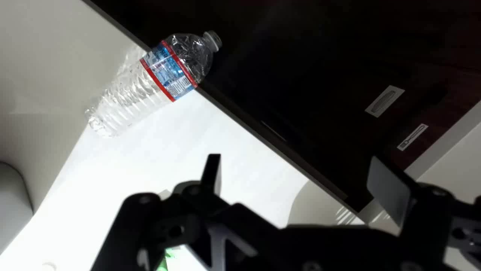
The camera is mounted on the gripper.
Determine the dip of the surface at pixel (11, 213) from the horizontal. 87°
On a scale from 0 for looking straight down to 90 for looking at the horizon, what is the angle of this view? 25°
